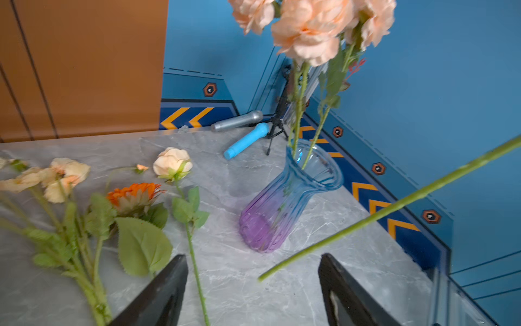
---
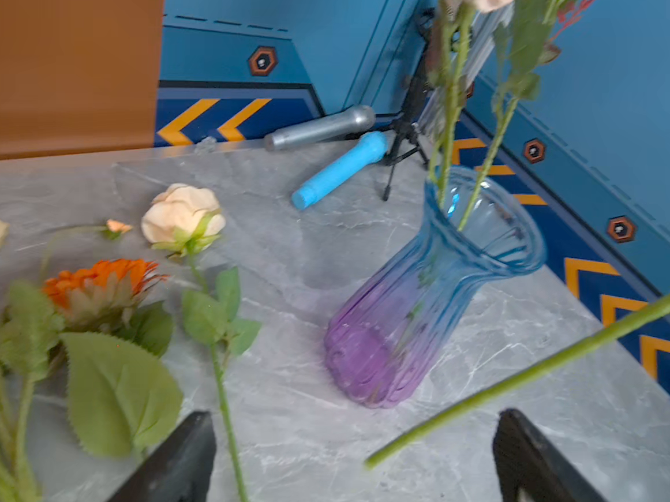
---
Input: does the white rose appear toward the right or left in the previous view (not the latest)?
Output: left
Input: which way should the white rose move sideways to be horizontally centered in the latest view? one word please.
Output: right
